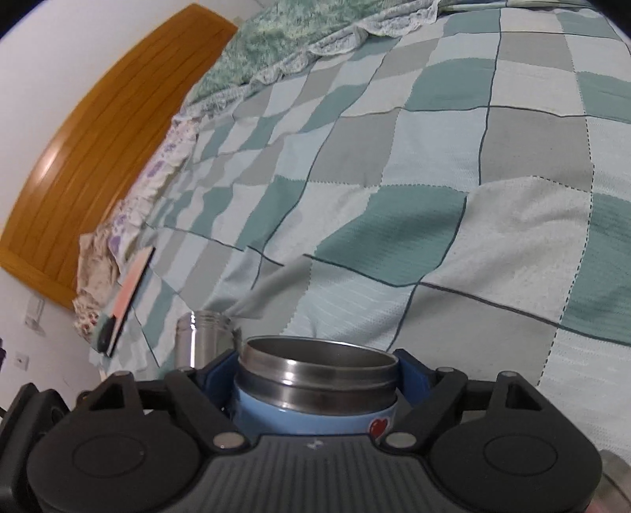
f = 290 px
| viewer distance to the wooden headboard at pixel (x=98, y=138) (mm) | 957 |
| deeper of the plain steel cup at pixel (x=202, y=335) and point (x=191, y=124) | point (x=191, y=124) |
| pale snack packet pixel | not in view |
